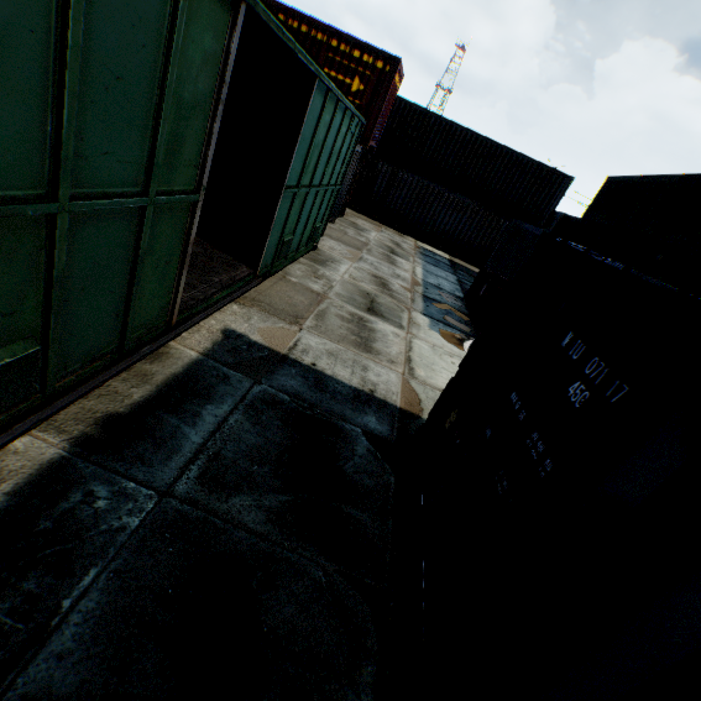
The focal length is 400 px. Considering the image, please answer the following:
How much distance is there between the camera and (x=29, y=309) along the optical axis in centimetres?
249

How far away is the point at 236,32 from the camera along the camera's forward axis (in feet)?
10.9

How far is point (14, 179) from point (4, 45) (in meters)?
0.59

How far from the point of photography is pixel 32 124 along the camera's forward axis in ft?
6.66

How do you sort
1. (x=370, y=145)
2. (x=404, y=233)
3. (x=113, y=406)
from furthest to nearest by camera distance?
(x=404, y=233), (x=370, y=145), (x=113, y=406)

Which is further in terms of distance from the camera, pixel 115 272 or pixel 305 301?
pixel 305 301

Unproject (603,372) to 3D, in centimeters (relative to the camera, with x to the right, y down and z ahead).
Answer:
(134, 12, 213)

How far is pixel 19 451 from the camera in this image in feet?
9.42

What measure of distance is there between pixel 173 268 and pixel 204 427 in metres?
1.66

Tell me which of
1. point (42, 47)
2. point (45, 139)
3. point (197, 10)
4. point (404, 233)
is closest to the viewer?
point (42, 47)

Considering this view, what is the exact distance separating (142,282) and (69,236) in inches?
41.7

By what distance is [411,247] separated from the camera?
19310mm

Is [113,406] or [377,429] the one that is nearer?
[113,406]

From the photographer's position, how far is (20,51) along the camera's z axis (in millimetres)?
1835

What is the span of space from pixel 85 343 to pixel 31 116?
172 centimetres

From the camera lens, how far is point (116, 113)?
8.28ft

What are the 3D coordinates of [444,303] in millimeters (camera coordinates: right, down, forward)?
(2883, -1434, 12271)

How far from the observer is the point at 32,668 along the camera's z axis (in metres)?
1.94

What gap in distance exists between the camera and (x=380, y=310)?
9.14 metres

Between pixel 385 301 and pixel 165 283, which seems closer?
pixel 165 283

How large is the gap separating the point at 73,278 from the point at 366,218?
68.1 feet

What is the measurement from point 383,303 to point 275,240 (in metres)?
3.48

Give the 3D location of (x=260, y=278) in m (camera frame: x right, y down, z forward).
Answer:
(-1.57, -1.24, 6.89)
